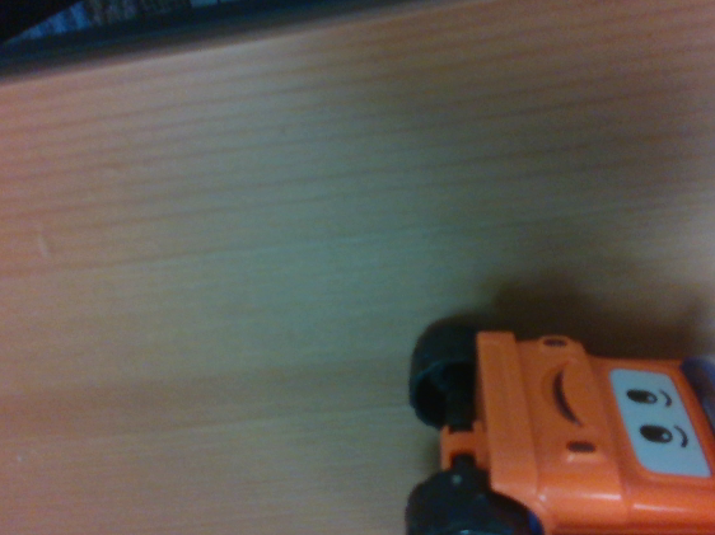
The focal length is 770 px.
Query: What distance is the spot at x=276, y=346 from the camera at?
Result: Somewhere near 168 mm.
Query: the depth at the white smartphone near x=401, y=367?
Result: This image doesn't seem to have a white smartphone in it.
Query: Locate a toy car with one point.
Result: x=579, y=460
